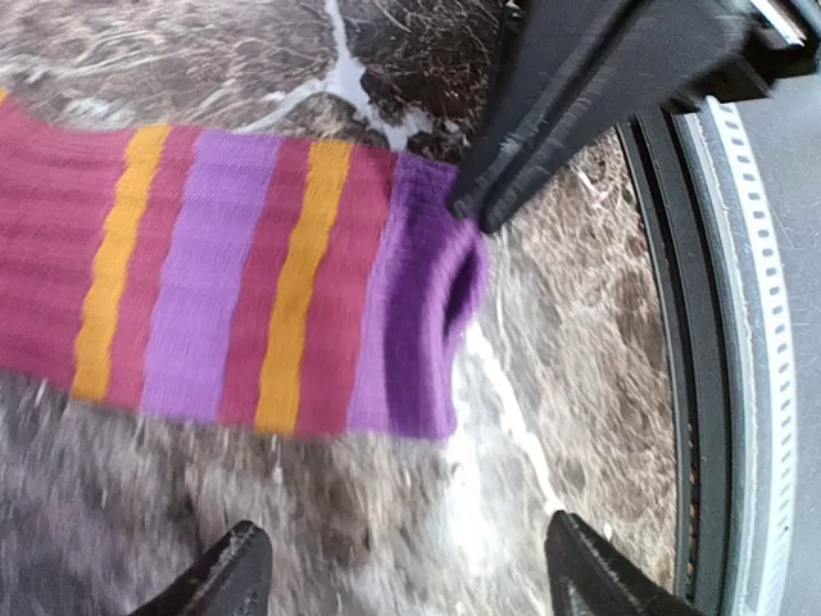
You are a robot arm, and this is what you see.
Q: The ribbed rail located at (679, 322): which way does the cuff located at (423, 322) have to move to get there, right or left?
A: Right.
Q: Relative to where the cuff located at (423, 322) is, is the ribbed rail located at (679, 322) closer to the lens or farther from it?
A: Farther.
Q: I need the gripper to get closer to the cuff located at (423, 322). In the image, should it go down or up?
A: Up.
